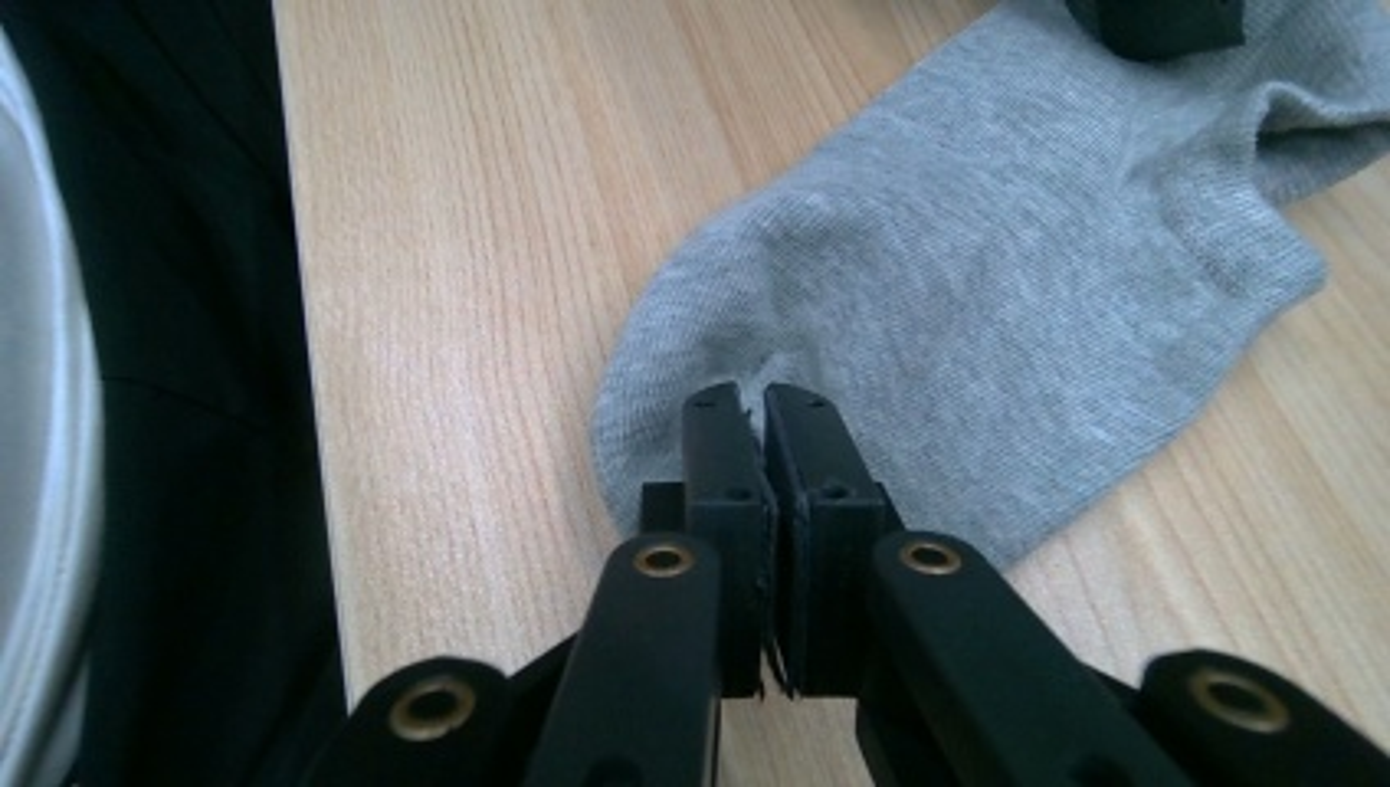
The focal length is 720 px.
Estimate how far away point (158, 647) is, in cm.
14.5
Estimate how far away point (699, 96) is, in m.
0.15
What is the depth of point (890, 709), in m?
0.07
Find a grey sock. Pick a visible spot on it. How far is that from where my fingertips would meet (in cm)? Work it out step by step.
Where the fingertips would meet: pixel (750, 434), depth ~ 11.2 cm
Grey sock: pixel (1014, 267), depth ~ 11.1 cm
Ahead = object depth - fingertip depth = 11.1 - 11.2 = -0.1 cm
Right of the fingertips ~ 4.1 cm
Down from the fingertips ~ -2.6 cm
Distance = sqrt(ahead**2 + right**2 + down**2) = sqrt((-0.1)**2 + 4.1**2 + (-2.6)**2) = 4.9 cm
